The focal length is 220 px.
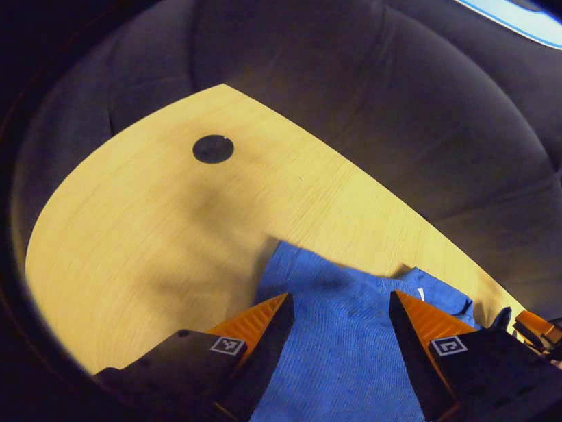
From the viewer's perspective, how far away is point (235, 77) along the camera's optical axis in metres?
0.335

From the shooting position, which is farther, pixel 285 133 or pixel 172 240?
pixel 285 133

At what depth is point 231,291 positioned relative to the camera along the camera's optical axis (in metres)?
0.213

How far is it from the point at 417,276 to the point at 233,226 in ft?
0.829

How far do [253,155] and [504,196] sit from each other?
15.08 inches

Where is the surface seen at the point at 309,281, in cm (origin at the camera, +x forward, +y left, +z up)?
(22.0, -2.8, -8.4)

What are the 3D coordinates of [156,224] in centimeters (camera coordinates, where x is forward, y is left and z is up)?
(23.4, 15.3, -1.5)

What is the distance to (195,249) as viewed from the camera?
231 millimetres

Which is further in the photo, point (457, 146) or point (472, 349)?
point (457, 146)

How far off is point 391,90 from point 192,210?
0.948 feet

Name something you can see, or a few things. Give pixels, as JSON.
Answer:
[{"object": "blue garment", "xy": [342, 351]}, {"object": "wooden table", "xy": [130, 241]}]

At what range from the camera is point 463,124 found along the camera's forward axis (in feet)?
0.560

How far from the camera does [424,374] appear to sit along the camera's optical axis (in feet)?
0.167

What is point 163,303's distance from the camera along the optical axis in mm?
188

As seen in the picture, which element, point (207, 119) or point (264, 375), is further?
point (207, 119)

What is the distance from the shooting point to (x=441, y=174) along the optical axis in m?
0.243

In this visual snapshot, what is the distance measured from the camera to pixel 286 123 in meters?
0.362

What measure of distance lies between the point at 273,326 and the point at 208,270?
13.2 centimetres
